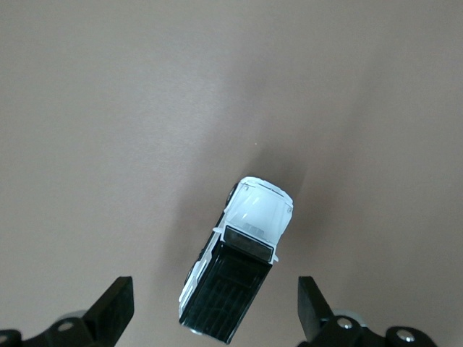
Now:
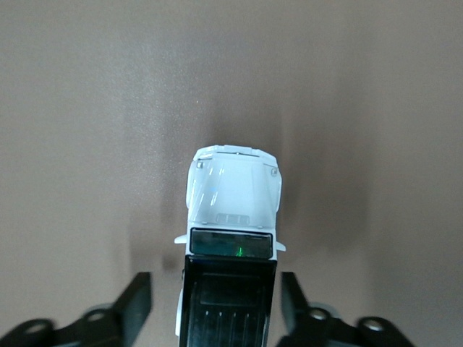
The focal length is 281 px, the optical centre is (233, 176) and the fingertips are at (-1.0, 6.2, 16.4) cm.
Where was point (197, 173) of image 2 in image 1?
[242, 192]
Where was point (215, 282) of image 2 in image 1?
[231, 263]
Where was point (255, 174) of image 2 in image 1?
[277, 207]
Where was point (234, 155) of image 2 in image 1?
[269, 190]
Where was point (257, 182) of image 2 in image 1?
[277, 213]
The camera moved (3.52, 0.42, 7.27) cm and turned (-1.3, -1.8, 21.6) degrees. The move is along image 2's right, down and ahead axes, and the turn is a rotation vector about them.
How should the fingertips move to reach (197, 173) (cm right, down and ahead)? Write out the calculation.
In image 1: (242, 192)
Lens distortion: small
Corrected for the turn = (242, 192) rotated by (1.3, 1.8, -21.6) degrees = (255, 180)
Disparity in x = 255 - 197 = 58 px
Pixels from centre = 255 - 233 = 22 px
Depth = (focal length * move right - pixels from centre * move ahead) / disparity = (281 * 3.52 - 22 * 7.27) / 58 = (989.12 - 159.94) / 58 = 829.18 / 58 = 14.3 cm
Right of the camera = (x - centre x) * depth / focal length = (197 - 233) * 14.3 / 281 = -1.8 cm
Down from the camera = (y - centre y) * depth / focal length = (173 - 176) * 14.3 / 281 = -0.2 cm
From the fingertips = (right, down, depth) - fingertips = (-1.8, -0.2, 14.3) - (-1.0, 6.2, 16.4) = (-0.8, -6.4, -2.1) cm
Is that point where the fingertips would close? no
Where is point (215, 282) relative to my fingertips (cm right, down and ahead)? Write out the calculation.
In image 1: (231, 263)
Lens distortion: small
Corrected for the turn = (231, 263) rotated by (1.3, 1.8, -21.6) degrees = (270, 249)
Disparity in x = 270 - 215 = 55 px
Pixels from centre = 270 - 233 = 37 px
Depth = (focal length * move right - pixels from centre * move ahead) / disparity = (281 * 3.52 - 37 * 7.27) / 55 = (989.12 - 268.99) / 55 = 720.13 / 55 = 13.1 cm
Right of the camera = (x - centre x) * depth / focal length = (215 - 233) * 13.1 / 281 = -0.8 cm
Down from the camera = (y - centre y) * depth / focal length = (282 - 176) * 13.1 / 281 = 4.9 cm
From the fingertips = (right, down, depth) - fingertips = (-0.8, 4.9, 13.1) - (-1.0, 6.2, 16.4) = (0.2, -1.3, -3.3) cm
Is that point where the fingertips would close? maybe
